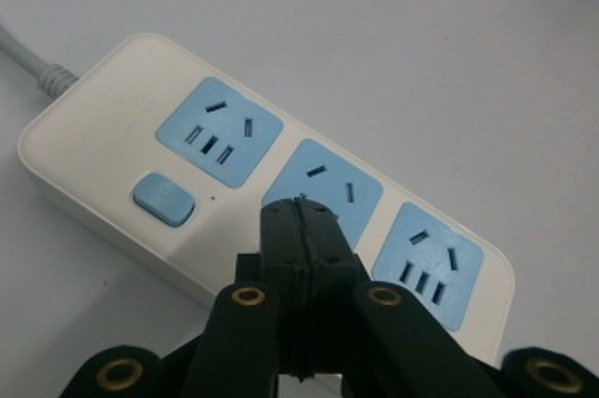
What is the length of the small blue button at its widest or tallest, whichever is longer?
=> Roughly 1.9 cm.
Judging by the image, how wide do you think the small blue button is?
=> 1.2 cm or so.
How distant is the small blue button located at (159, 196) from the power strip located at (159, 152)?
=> ~1.6 cm
